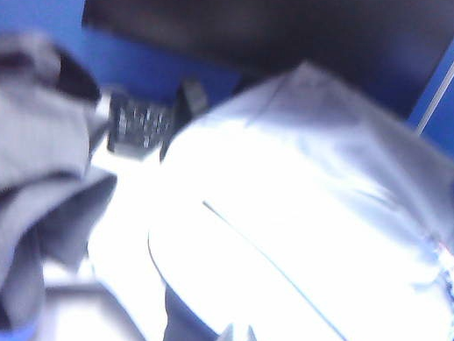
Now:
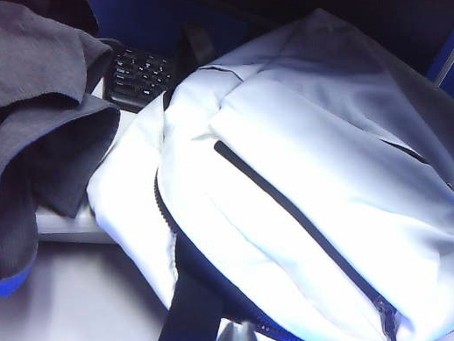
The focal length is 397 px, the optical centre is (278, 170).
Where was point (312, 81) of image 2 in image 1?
[295, 134]
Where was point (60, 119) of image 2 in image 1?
[65, 191]
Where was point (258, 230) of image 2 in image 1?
[236, 282]
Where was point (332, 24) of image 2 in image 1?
[315, 79]
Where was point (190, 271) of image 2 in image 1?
[177, 319]
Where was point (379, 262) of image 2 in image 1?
[349, 307]
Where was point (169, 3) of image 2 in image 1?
[169, 56]
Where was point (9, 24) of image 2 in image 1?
[23, 105]
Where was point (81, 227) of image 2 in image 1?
[83, 279]
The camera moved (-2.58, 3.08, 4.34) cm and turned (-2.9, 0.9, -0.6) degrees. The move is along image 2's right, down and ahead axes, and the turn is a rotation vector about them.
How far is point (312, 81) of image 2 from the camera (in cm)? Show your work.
In image 1: (295, 134)
Lens distortion: small
With the camera's turn undone = (295, 134) rotated by (2.9, -0.9, 0.6) degrees = (289, 114)
Parallax in y = 114 - 81 = 33 px
Pixels from centre = 114 - 170 = -56 px
Depth = (focal length * move down - pixels from centre * move ahead) / parallax = (397 * 3.08 - (-56) * 4.34) / 33 = (1222.76 - (-243.04)) / 33 = 1465.8 / 33 = 44.4 cm
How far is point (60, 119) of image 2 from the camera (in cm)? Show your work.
In image 1: (65, 191)
Lens distortion: small
With the camera's turn undone = (65, 191) rotated by (2.9, -0.9, 0.6) degrees = (57, 169)
Parallax in y = 169 - 119 = 50 px
Pixels from centre = 169 - 170 = -1 px
Depth = (focal length * move down - pixels from centre * move ahead) / parallax = (397 * 3.08 - (-1) * 4.34) / 50 = (1222.76 - (-4.34)) / 50 = 1227.1 / 50 = 24.5 cm
